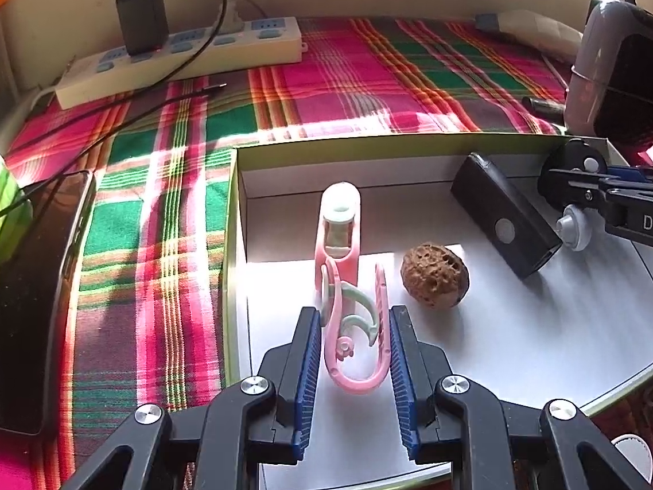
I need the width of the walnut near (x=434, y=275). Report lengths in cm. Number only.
3.0
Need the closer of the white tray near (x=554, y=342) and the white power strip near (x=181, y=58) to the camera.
white tray
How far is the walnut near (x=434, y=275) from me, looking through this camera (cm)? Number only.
13.4
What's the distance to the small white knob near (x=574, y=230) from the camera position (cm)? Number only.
16.3
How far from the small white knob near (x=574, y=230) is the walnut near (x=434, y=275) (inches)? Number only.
3.7
